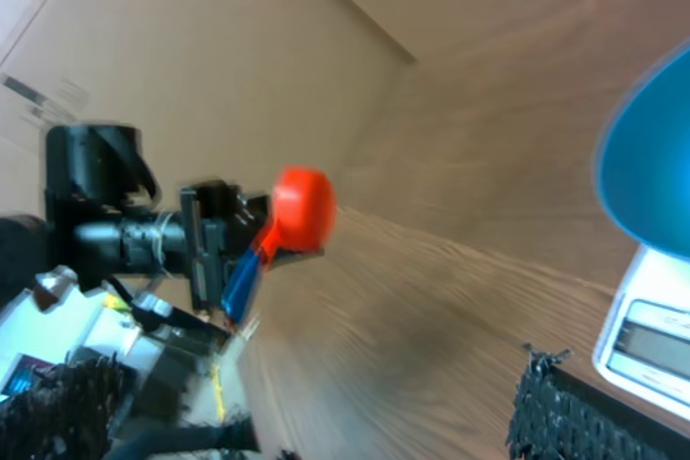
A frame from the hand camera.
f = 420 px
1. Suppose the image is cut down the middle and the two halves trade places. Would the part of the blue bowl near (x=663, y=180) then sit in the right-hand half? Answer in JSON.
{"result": "no"}
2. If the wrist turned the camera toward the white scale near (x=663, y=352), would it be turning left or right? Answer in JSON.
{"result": "right"}
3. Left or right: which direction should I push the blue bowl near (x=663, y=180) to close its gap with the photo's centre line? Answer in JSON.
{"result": "left"}
